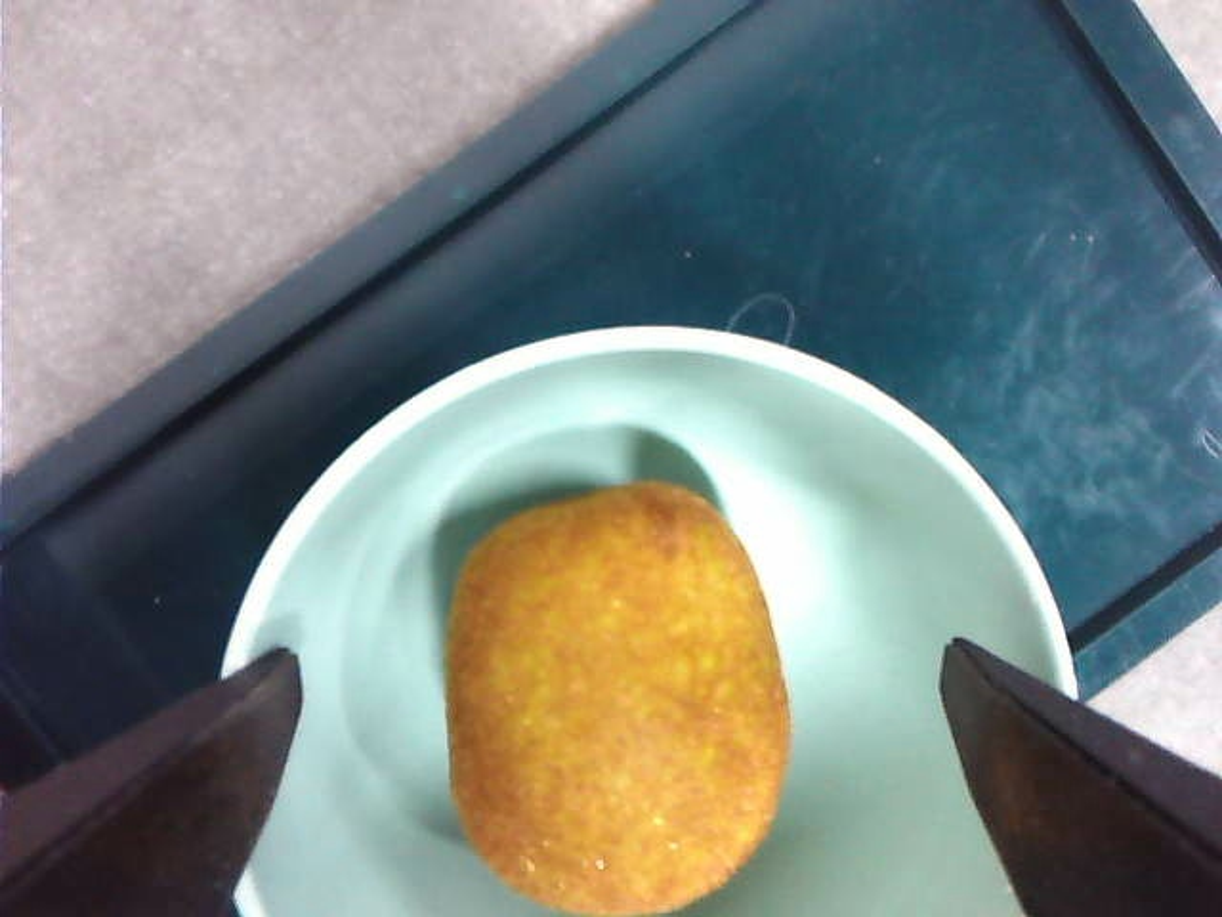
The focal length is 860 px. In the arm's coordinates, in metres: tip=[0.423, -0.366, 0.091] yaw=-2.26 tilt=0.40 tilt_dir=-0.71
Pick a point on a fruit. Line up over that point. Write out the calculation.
Fruit: pixel (615, 656)
Where the gripper would land: (631, 658)
Offset right in the image ≈ -0.003 m
Offset up in the image ≈ 0.000 m
Image right, in the arm's axes = (cos(yaw), sin(yaw)) = (cos(-2.26), sin(-2.26)) = (-0.636, -0.772)
Image up, in the arm's axes = (-sin(yaw), cos(yaw)) = (0.772, -0.636)
Move = offset right × image right + offset up × image up = -0.003 × (-0.636, -0.772) + 0.000 × (0.772, -0.636) = (0.002, 0.002) m
Target = tip + move = (0.423, -0.366) + (0.002, 0.002) = (0.425, -0.364) m
Length of the move = √(0.002² + 0.002²) = 0.003 m
Lined up before the move (within 0.02 m)? 0.003 < 0.02, so yes
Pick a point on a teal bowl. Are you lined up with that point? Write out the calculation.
Teal bowl: pixel (879, 518)
Where the gripper would land: (631, 658)
Offset right in the image ≈ 0.046 m
Offset up in the image ≈ 0.020 m
Image right, in the arm's axes = (cos(yaw), sin(yaw)) = (cos(-2.26), sin(-2.26)) = (-0.636, -0.772)
Image up, in the arm's axes = (-sin(yaw), cos(yaw)) = (0.772, -0.636)
Move = offset right × image right + offset up × image up = 0.046 × (-0.636, -0.772) + 0.020 × (0.772, -0.636) = (-0.014, -0.048) m
Target = tip + move = (0.423, -0.366) + (-0.014, -0.048) = (0.409, -0.414) m
Length of the move = √((-0.014)² + (-0.048)²) = 0.050 m
Lined up (within 0.02 m)? 0.050 ≥ 0.02, so no
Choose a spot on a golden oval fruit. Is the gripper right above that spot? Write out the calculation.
Golden oval fruit: pixel (615, 698)
Where the gripper would land: (631, 658)
Offset right in the image ≈ -0.003 m
Offset up in the image ≈ -0.006 m
Image right, in the arm's axes = (cos(yaw), sin(yaw)) = (cos(-2.26), sin(-2.26)) = (-0.636, -0.772)
Image up, in the arm's axes = (-sin(yaw), cos(yaw)) = (0.772, -0.636)
Move = offset right × image right + offset up × image up = -0.003 × (-0.636, -0.772) + (-0.006) × (0.772, -0.636) = (-0.003, 0.006) m
Target = tip + move = (0.423, -0.366) + (-0.003, 0.006) = (0.420, -0.360) m
Length of the move = √((-0.003)² + 0.006²) = 0.007 m
Lined up (within 0.02 m)? 0.007 < 0.02, so yes
